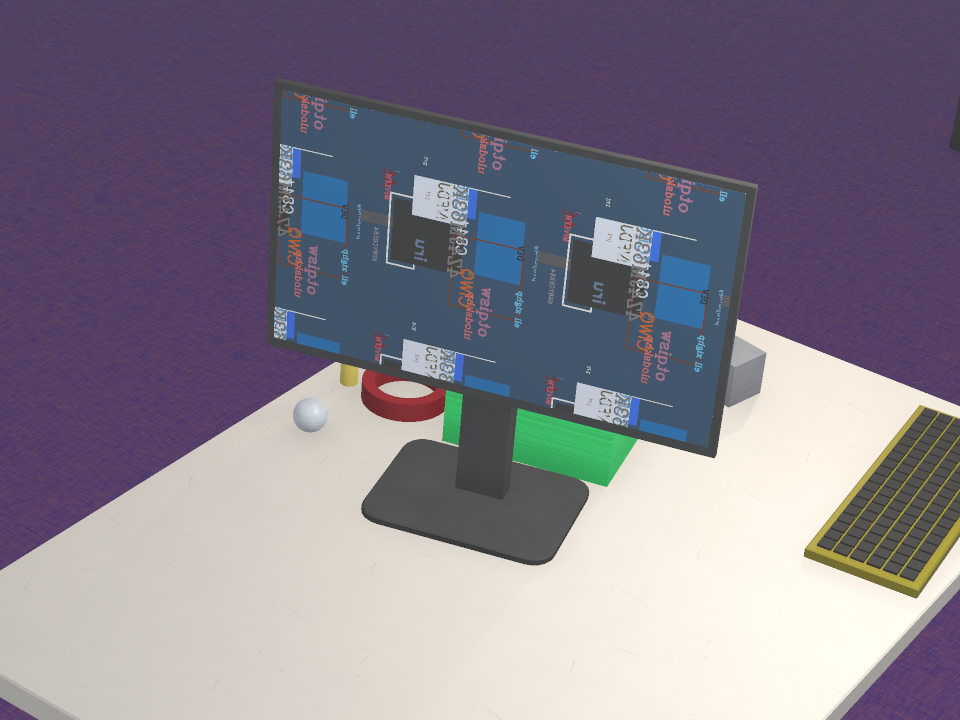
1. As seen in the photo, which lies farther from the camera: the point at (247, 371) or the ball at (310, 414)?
The point at (247, 371)
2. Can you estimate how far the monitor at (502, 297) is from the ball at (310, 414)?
Approx. 0.33 m
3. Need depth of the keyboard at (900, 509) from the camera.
Approx. 2.51 m
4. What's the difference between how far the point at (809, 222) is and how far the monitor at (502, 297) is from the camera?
Approx. 2.56 m
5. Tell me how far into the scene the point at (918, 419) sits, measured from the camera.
Approx. 2.68 m
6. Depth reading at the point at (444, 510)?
Approx. 2.46 m
